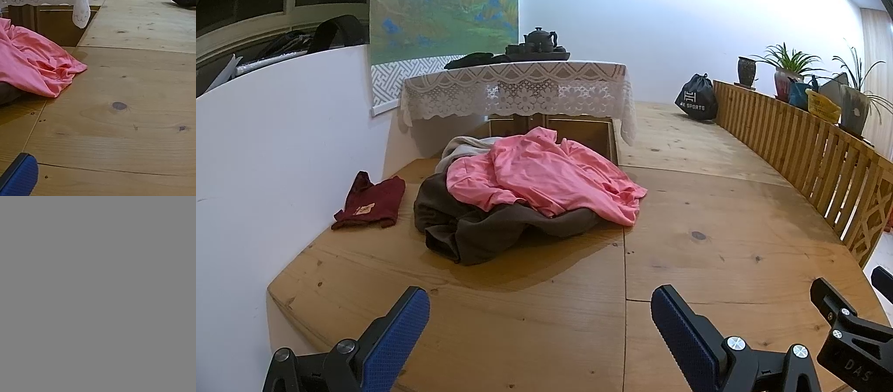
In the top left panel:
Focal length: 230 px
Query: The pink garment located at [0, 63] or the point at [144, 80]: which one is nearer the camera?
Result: The pink garment located at [0, 63].
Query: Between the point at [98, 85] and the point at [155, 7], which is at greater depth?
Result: The point at [155, 7].
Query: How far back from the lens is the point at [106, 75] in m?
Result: Approximately 0.588 m.
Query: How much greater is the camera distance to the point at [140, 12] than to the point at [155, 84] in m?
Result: Approximately 0.631 m.
